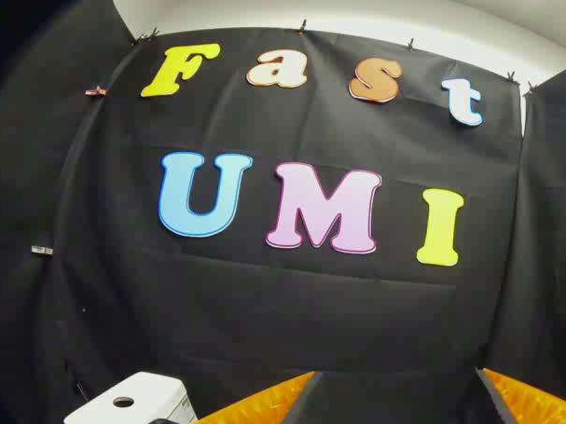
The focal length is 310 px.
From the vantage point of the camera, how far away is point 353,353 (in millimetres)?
865

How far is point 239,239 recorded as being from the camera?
3.071ft

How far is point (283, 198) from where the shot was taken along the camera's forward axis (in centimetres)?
97.2

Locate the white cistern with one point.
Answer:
(126, 411)

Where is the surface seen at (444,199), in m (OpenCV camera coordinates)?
(0.567, -0.061, 0.982)

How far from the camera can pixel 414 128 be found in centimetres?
105.4

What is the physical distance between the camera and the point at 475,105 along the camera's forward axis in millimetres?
1075

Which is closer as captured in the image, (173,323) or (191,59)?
(173,323)

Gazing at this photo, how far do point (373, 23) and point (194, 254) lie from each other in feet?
4.558

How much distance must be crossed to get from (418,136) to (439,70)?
0.458 m

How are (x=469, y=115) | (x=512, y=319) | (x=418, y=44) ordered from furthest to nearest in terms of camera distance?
(x=418, y=44)
(x=469, y=115)
(x=512, y=319)

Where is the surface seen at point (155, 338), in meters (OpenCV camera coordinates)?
(-0.465, 0.430, 0.875)

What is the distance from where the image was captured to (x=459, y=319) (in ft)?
2.938

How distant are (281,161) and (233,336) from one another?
2.118ft

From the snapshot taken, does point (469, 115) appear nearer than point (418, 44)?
Yes

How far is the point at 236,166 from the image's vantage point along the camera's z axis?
996 mm

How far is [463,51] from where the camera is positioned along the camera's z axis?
1177 millimetres

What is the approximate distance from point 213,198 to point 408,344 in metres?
0.850
